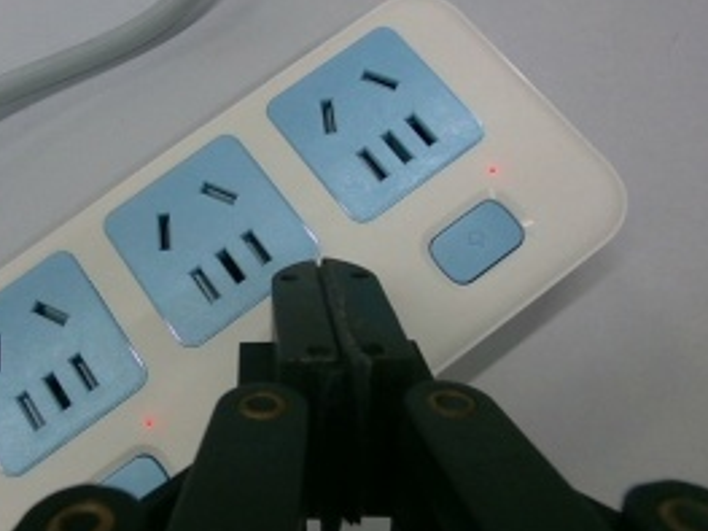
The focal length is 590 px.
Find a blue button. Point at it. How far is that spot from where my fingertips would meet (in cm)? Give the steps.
Where the fingertips would meet: at (321, 308), depth: about 11.4 cm
Blue button: at (480, 238), depth: about 11.5 cm
Ahead = object depth - fingertip depth = 11.5 - 11.4 = 0.1 cm
Right of the fingertips: about 3.2 cm
Down from the fingertips: about -1.4 cm
Distance = sqrt(ahead^2 + right^2 + down^2) = sqrt(0.1^2 + 3.2^2 + (-1.4)^2) = 3.5 cm
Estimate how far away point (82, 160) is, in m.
0.161
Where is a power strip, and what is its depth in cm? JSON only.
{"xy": [397, 163], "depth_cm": 12.1}
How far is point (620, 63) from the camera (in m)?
0.155
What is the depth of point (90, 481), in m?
0.110
